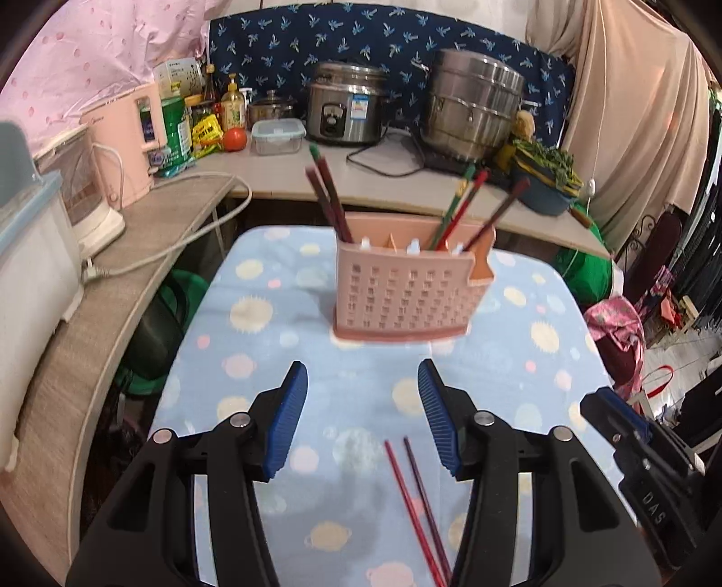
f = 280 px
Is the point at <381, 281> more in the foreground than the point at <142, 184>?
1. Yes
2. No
1.
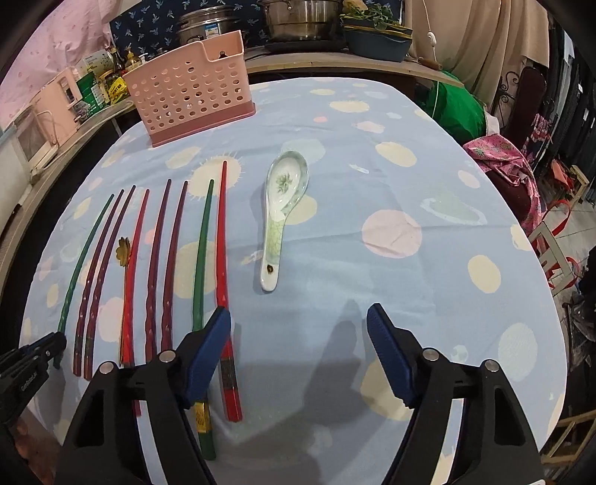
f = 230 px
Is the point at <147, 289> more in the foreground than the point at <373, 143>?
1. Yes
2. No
1.
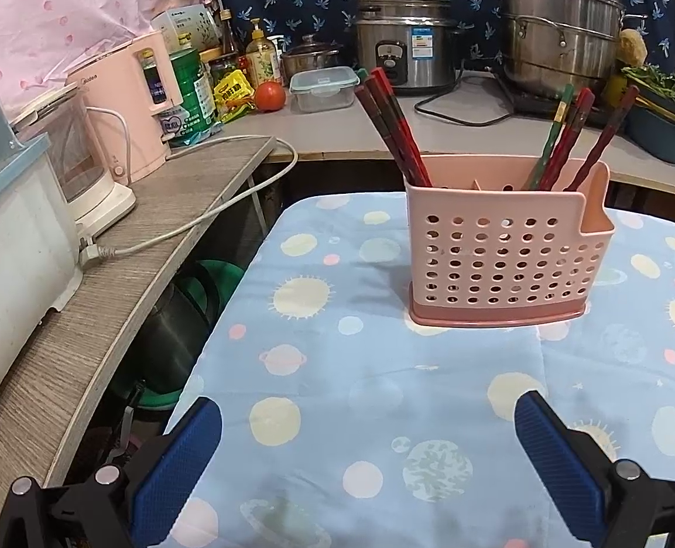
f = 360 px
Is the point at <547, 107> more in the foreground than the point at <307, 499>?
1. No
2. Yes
1.
